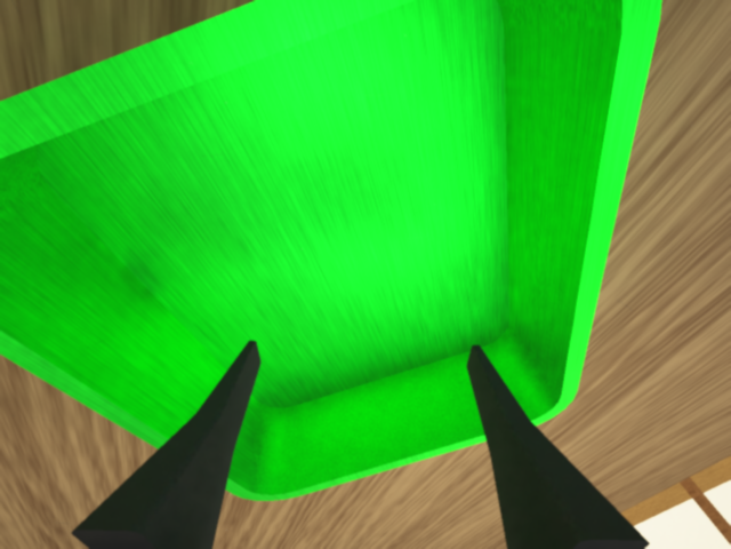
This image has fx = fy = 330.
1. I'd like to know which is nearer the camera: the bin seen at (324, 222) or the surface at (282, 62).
the surface at (282, 62)
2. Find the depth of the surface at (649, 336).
about 0.244 meters
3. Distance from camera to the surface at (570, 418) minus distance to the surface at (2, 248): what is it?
about 0.211 meters
